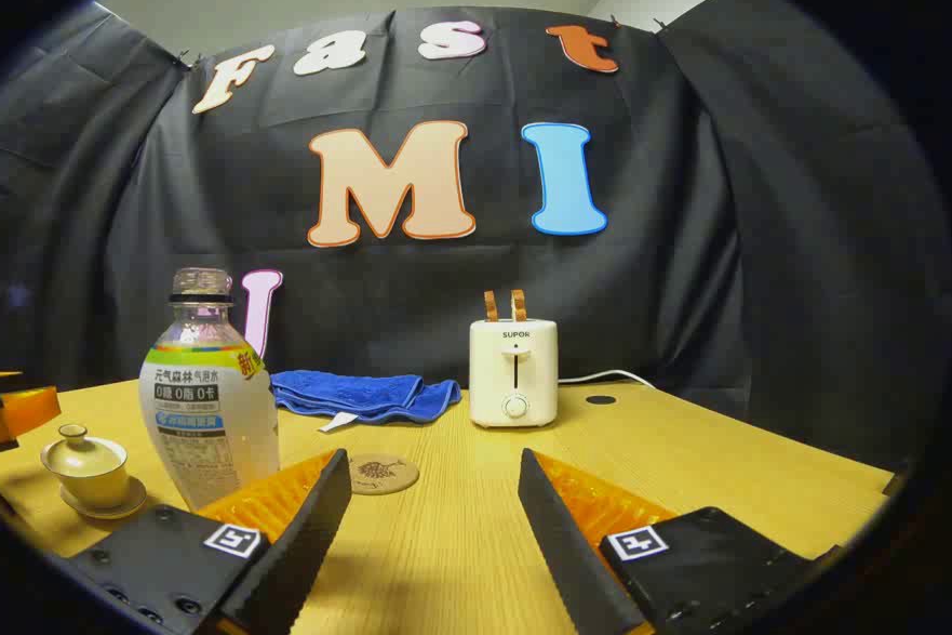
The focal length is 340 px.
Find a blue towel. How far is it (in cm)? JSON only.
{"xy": [318, 393], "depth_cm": 58.4}
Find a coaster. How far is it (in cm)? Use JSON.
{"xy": [385, 474], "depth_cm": 33.3}
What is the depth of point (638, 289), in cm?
65.7
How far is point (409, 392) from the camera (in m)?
0.630
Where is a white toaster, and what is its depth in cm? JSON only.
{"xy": [510, 344], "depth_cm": 45.5}
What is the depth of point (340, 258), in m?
0.748
